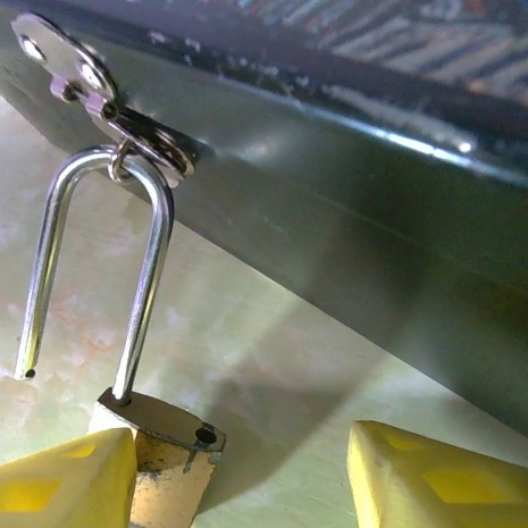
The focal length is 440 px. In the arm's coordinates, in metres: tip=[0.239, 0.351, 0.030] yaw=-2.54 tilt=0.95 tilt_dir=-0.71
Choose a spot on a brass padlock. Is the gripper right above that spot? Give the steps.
Brass padlock: at (157, 466)
Where the gripper would land: (267, 452)
Error right in the picture ≈ -0.018 m
Error up in the picture ≈ -0.003 m
Picture right, in the arm's axes = (cos(yaw), sin(yaw)) = (cos(-2.54), sin(-2.54)) = (-0.824, -0.566)
Picture up, in the arm's axes = (-sin(yaw), cos(yaw)) = (0.566, -0.824)
Move = error right × picture right + error up × picture up = -0.018 × (-0.824, -0.566) + (-0.003) × (0.566, -0.824) = (0.013, 0.013) m
Target = tip + move = (0.239, 0.351) + (0.013, 0.013) = (0.252, 0.364) m
Length of the move = √(0.013² + 0.013²) = 0.018 m
Lined up (within 0.02 m)? 0.018 < 0.02, so yes
